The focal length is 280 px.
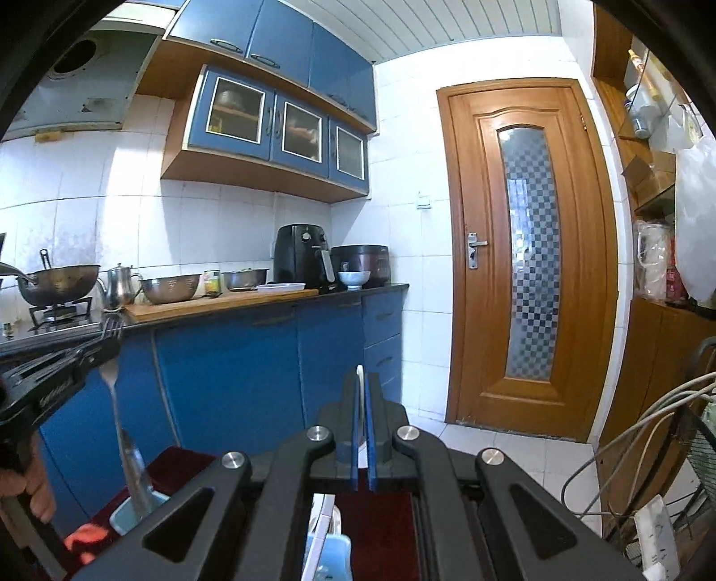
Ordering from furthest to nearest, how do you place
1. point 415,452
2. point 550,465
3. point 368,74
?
point 368,74 > point 550,465 > point 415,452

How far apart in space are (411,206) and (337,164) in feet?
1.54

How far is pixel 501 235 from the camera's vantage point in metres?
1.18

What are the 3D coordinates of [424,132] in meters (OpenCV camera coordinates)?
(0.378, -1.023, 1.307)

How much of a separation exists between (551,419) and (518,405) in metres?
0.21

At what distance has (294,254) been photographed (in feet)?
3.73

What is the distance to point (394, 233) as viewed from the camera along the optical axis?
1522 mm

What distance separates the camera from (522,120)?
3.222 ft

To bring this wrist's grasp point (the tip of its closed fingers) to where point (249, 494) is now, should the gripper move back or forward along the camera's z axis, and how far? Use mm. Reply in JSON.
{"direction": "back", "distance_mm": 69}

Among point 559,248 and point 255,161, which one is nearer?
point 255,161

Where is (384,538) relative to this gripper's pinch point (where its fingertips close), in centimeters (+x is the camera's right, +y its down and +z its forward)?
(3.0, 24.6, 12.3)

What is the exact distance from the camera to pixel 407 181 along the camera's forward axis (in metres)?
1.42

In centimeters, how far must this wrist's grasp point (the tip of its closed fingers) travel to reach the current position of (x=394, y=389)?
146.8

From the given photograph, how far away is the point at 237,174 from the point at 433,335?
1.28 meters

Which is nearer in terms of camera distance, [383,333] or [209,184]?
[209,184]

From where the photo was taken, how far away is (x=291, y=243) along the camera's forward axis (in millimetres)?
1144

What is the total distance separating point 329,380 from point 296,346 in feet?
0.78

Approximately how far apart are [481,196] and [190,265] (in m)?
1.41

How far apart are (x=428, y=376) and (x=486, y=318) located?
48.1 cm

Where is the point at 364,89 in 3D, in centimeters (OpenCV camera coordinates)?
(3.1, -137.3, 130.0)

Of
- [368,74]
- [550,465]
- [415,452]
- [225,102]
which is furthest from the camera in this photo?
[368,74]

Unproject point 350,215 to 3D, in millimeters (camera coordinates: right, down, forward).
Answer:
(-53, -599, 1666)

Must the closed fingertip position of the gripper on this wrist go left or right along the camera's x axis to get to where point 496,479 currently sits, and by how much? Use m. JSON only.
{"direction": "right", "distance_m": 0.035}

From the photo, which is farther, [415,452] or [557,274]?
[557,274]

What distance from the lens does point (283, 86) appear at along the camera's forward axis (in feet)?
2.95

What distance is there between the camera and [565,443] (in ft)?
3.37

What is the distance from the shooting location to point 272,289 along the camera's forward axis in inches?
34.02
